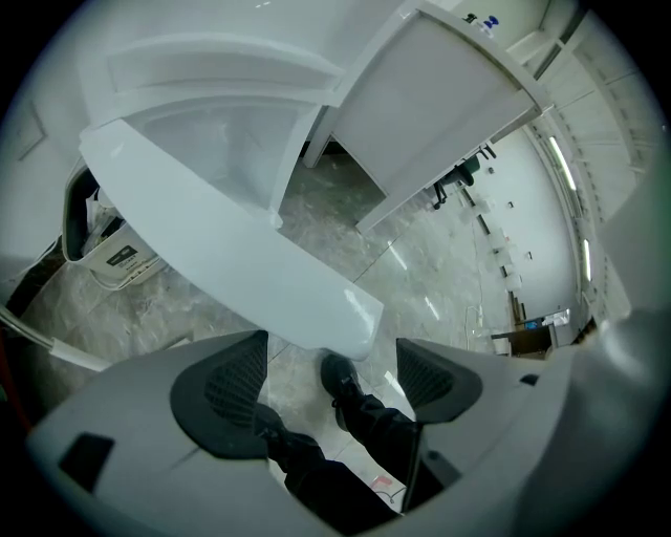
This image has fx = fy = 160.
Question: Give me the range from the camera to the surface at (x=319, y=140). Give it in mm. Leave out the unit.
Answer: 567

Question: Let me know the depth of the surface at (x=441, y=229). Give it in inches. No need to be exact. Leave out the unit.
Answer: 52

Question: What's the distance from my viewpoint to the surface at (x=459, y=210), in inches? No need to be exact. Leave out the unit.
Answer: 88

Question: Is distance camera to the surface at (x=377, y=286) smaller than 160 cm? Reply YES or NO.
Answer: YES.

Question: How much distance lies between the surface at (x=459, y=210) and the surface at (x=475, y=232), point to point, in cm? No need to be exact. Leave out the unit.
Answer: 67

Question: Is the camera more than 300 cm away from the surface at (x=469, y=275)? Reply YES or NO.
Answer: NO.

